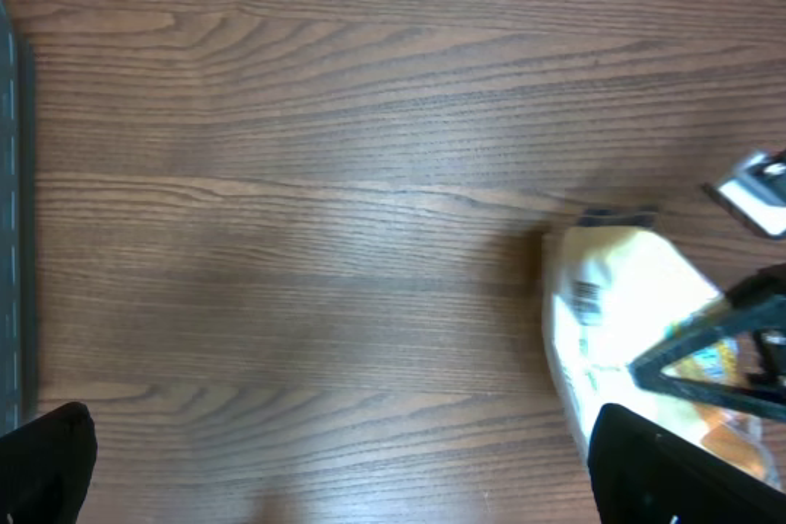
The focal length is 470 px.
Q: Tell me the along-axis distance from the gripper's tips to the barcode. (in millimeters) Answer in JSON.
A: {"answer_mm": 171}
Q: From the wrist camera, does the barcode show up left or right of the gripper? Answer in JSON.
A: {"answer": "right"}
